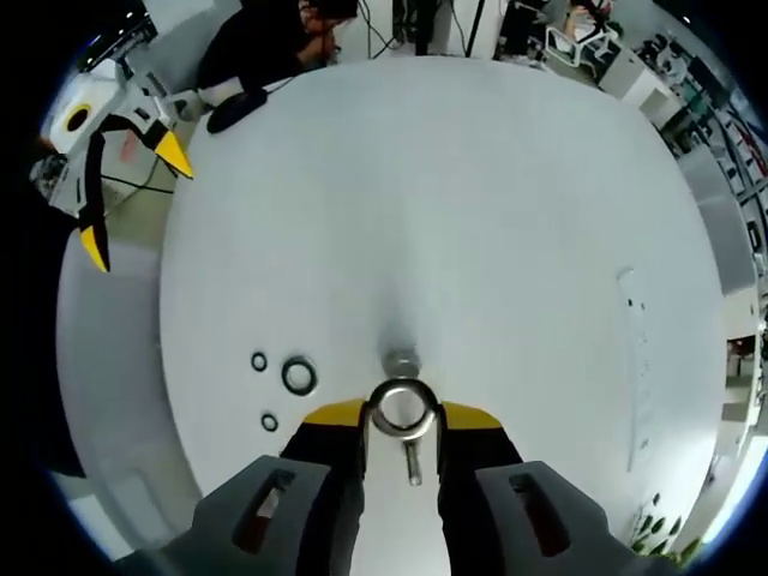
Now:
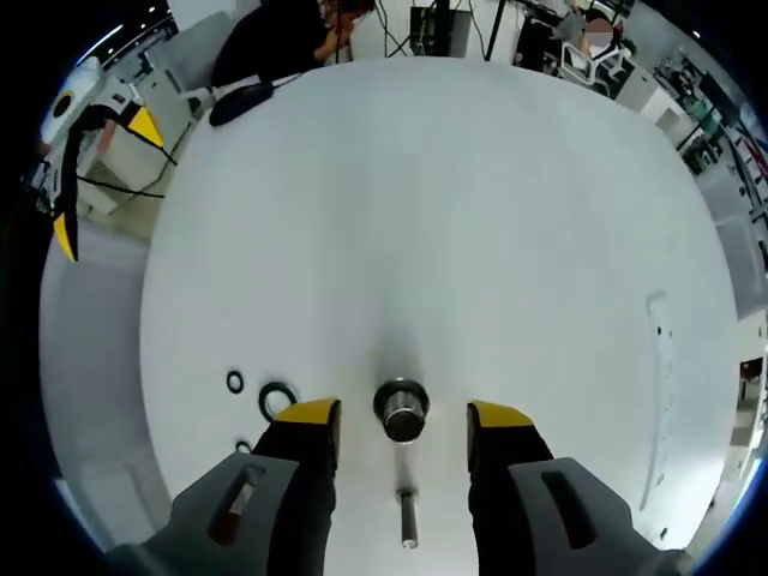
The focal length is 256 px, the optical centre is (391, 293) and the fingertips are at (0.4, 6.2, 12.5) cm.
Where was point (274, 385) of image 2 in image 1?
[295, 360]
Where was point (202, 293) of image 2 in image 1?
[220, 288]
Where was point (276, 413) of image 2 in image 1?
[298, 384]
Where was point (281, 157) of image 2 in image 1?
[281, 164]
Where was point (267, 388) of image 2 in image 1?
[288, 363]
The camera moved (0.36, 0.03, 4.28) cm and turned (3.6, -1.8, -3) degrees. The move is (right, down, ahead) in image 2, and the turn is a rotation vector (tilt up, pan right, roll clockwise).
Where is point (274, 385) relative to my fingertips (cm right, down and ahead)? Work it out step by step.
Same point in image 1: (295, 360)
Lens distortion: too large to triangulate
Depth by eye ≈ 16.8 cm
Right of the camera ≈ -8.8 cm
Down from the camera ≈ 6.9 cm
From the fingertips = (right, down, depth) - fingertips = (-8.8, 6.9, 16.8) - (0.4, 6.2, 12.5) = (-9.2, 0.7, 4.3) cm
Would closing now pinch that exact spot? no
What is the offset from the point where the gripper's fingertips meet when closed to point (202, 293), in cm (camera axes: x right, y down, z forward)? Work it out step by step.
Same point in image 1: (220, 288)
Lens distortion: too large to triangulate
Depth by eye ≈ 18.8 cm
Right of the camera ≈ -17.5 cm
Down from the camera ≈ 0.0 cm
From the fingertips = (right, down, depth) - fingertips = (-17.5, 0.0, 18.8) - (0.4, 6.2, 12.5) = (-17.9, -6.2, 6.3) cm
Would closing now pinch that exact spot? no
